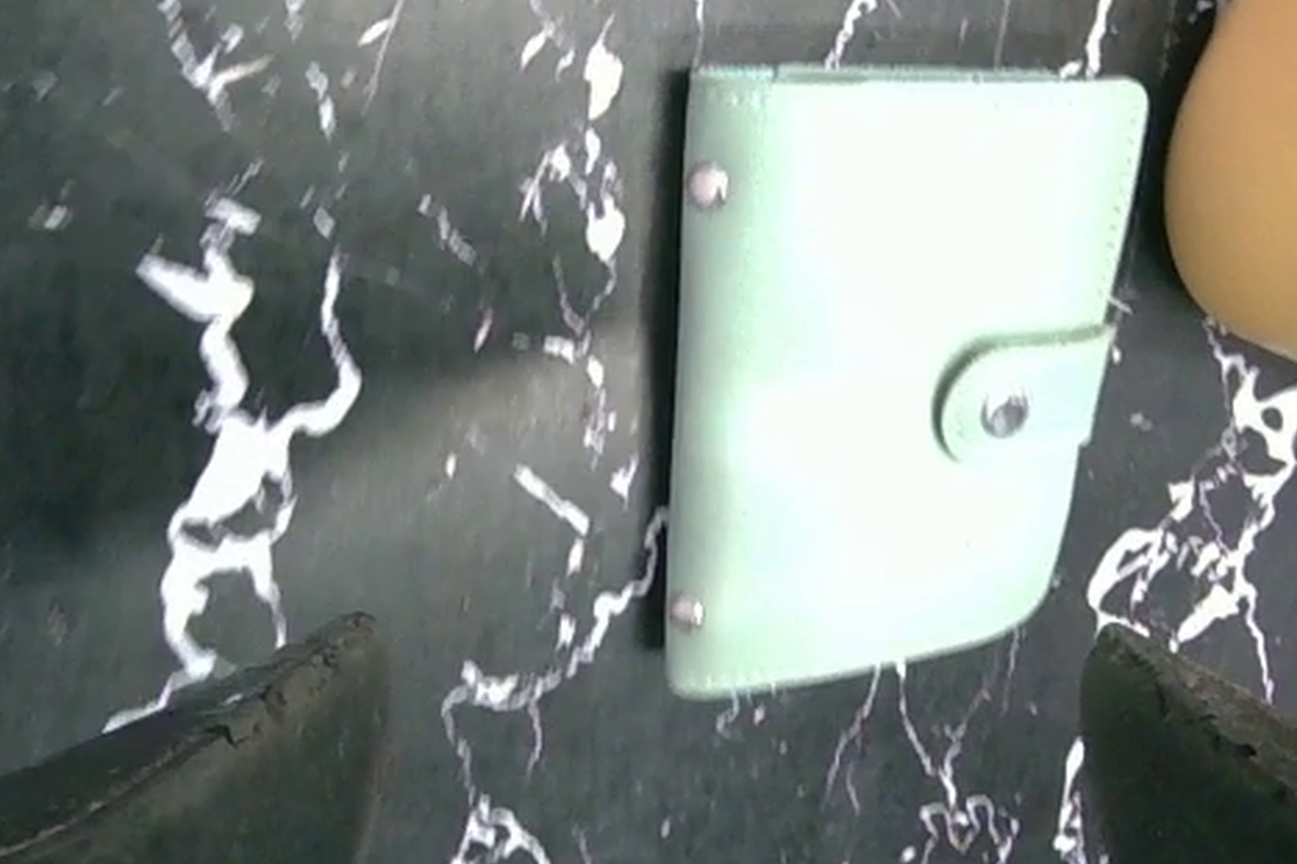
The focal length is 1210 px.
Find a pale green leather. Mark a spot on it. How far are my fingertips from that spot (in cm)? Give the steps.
Where the fingertips would meet: at (731, 638), depth: about 14.9 cm
Pale green leather: at (898, 259), depth: about 19.0 cm
Forward = object depth - fingertip depth = 19.0 - 14.9 = 4.1 cm
Right of the fingertips: about 2.6 cm
Down from the fingertips: about -5.5 cm
Straight-line distance = sqrt(forward^2 + right^2 + down^2) = sqrt(4.1^2 + 2.6^2 + (-5.5)^2) = 7.3 cm
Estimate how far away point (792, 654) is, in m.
0.213
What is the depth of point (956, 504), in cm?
21.6
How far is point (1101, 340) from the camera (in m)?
0.216
